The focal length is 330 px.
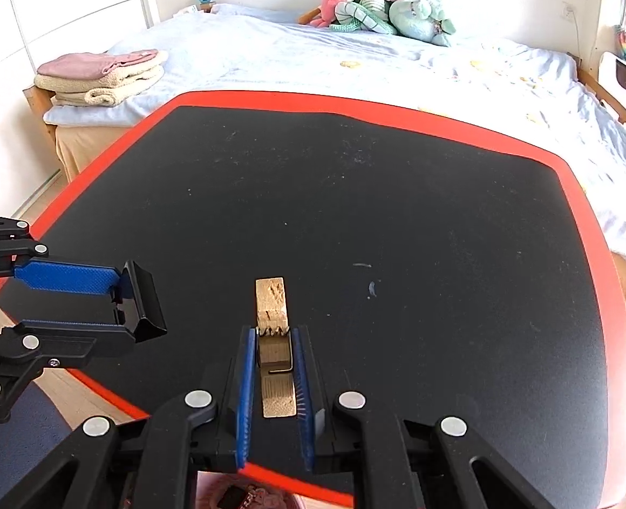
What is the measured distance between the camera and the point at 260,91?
1.776 feet

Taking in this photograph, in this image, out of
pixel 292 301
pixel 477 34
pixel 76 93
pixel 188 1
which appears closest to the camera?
pixel 292 301

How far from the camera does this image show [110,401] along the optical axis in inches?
7.89

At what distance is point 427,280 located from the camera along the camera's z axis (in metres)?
0.275

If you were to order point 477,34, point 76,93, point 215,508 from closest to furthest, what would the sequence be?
point 215,508 → point 76,93 → point 477,34

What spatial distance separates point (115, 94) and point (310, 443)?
883 millimetres

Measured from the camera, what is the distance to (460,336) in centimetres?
24.1

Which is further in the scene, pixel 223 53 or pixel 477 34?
pixel 477 34

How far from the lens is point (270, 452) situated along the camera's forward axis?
0.187 metres

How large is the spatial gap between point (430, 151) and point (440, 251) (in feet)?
0.580

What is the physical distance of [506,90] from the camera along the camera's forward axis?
781mm

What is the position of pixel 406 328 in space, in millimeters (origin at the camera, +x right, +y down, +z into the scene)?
(73, 57, 247)

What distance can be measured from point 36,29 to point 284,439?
173.3 centimetres

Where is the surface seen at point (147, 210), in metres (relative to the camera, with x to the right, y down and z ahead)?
(-0.184, -0.050, 0.338)

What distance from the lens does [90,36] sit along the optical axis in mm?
1135

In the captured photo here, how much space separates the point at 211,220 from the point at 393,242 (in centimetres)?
18.0

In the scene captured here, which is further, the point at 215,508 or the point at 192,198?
the point at 215,508

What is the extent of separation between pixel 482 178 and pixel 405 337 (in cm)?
25.0

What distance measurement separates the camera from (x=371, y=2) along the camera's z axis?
103.9 centimetres

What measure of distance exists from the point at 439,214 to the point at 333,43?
0.943 metres

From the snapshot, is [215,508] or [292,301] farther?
[215,508]

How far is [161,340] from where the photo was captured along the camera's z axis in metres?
0.237

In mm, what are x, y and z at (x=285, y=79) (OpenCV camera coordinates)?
(-58, -431, 737)
